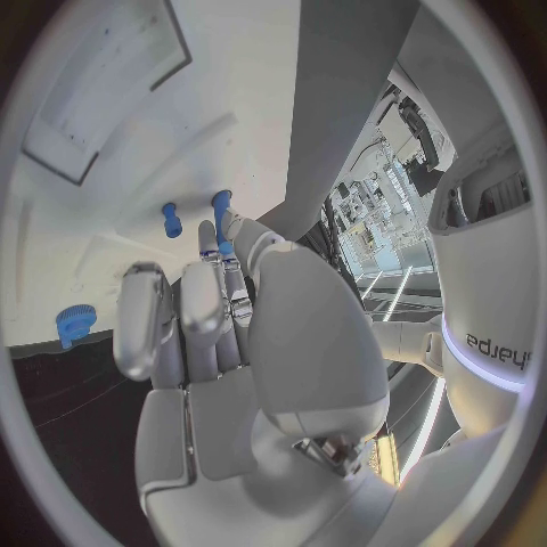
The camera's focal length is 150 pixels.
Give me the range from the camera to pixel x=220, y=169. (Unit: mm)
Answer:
Roughly 115 millimeters
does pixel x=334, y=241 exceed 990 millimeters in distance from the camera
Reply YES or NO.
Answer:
NO
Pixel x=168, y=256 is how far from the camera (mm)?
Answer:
Roughly 165 millimeters
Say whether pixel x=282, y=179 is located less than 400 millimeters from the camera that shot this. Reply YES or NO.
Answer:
YES
